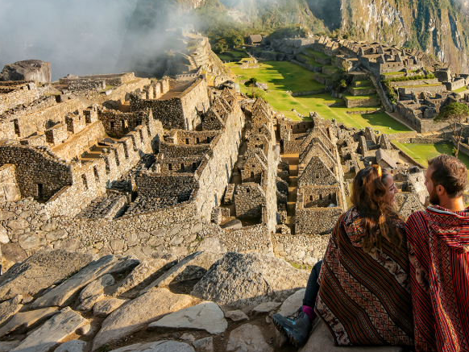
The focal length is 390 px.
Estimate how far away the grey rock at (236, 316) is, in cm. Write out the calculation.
Opposite edges: (225, 316), (247, 315)
Real span ≈ 31.5 cm
Span in pixels = √((247 − 225)² + (316 − 315)²) = 22 px
Depth = focal length × real span / span in pixels = 390 × 31.5 / 22 = 558.4 cm
